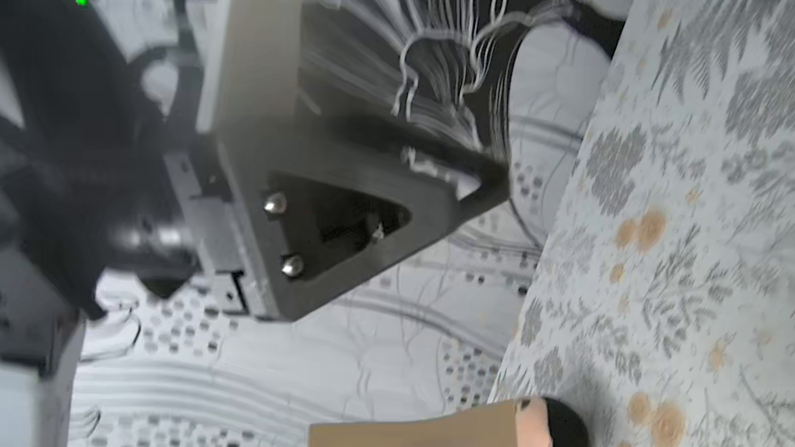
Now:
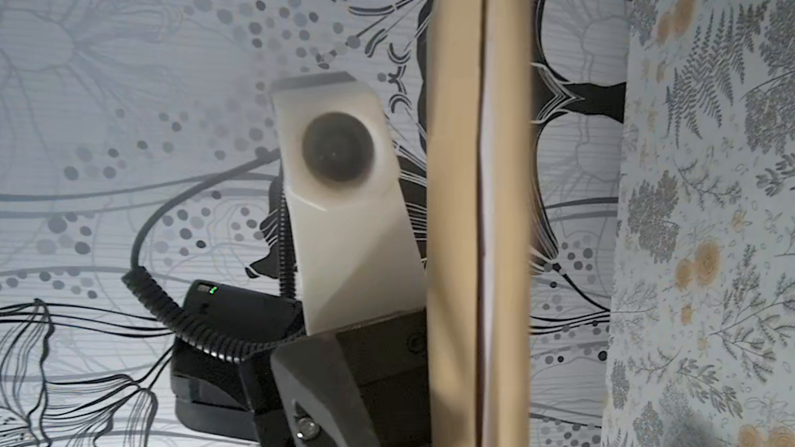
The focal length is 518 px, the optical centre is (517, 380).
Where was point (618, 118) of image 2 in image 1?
[608, 51]
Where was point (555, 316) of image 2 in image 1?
[488, 234]
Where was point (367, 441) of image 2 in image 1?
moved
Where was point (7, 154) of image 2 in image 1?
out of view
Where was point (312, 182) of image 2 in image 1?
moved
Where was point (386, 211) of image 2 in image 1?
moved
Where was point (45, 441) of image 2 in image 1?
out of view
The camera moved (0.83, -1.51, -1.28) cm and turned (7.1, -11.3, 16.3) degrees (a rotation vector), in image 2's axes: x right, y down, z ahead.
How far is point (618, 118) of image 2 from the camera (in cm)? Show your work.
In image 1: (608, 51)
Lens distortion: small, but non-square pixels can throw off triangulation
Depth by eye ≈ 70.4 cm
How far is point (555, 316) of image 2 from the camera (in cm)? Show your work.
In image 1: (488, 234)
Lens distortion: small, but non-square pixels can throw off triangulation
Depth by eye ≈ 76.2 cm
